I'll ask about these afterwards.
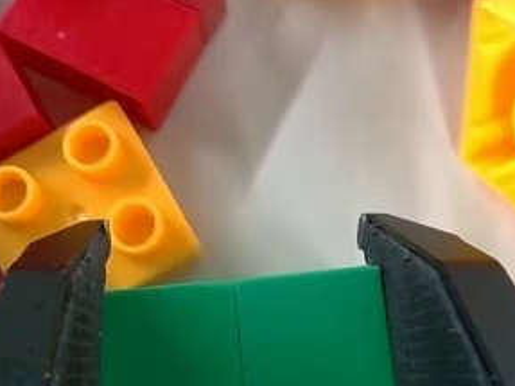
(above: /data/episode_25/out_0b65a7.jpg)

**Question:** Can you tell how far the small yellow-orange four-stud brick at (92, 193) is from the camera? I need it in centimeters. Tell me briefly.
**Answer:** The camera is 11.0 cm from the small yellow-orange four-stud brick at (92, 193).

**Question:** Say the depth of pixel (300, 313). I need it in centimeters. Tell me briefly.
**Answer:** 9.0 cm from the camera.

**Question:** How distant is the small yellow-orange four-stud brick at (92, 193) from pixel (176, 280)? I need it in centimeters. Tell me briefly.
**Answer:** Straight line: 2.1 cm.

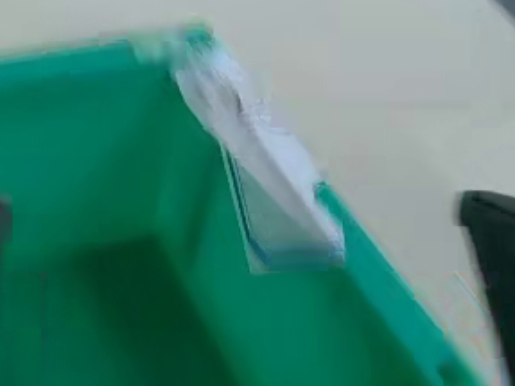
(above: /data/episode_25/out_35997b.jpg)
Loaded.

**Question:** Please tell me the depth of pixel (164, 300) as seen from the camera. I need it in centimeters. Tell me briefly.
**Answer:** The depth is 23.6 cm.

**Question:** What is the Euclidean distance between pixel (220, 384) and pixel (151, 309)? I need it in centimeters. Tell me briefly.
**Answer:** roughly 3.3 cm

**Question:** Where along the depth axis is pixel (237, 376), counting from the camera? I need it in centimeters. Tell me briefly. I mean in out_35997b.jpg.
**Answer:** Depth: 22.3 cm.

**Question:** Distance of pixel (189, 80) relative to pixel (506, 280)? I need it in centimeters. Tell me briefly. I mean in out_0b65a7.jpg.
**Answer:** About 7.2 cm apart.

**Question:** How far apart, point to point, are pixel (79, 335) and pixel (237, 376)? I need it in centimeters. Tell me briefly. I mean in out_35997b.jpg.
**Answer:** Approximately 5.1 cm.

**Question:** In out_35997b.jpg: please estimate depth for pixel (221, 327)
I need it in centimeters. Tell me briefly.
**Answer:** About 22.6 cm from the camera.

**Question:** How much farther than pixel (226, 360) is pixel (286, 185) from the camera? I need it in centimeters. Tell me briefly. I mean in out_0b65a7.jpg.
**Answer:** 3.7 cm farther.

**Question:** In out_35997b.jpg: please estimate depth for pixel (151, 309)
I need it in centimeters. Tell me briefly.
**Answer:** Roughly 23.3 cm.

